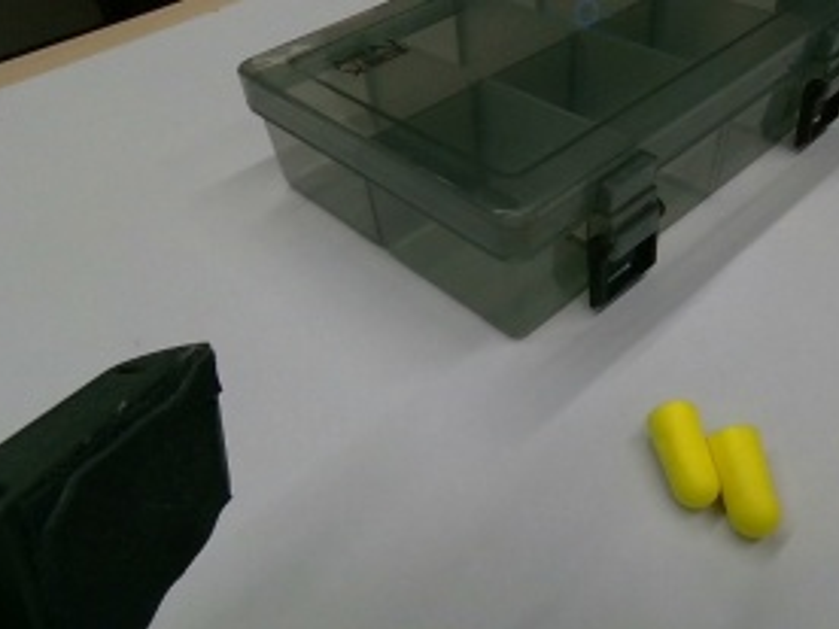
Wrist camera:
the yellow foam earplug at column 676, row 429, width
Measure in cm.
1.1cm
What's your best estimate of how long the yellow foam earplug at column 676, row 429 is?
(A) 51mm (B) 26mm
(B) 26mm
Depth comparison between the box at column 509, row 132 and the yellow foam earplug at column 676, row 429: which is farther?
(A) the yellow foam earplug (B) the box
(B) the box
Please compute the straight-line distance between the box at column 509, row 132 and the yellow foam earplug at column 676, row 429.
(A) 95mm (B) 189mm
(A) 95mm
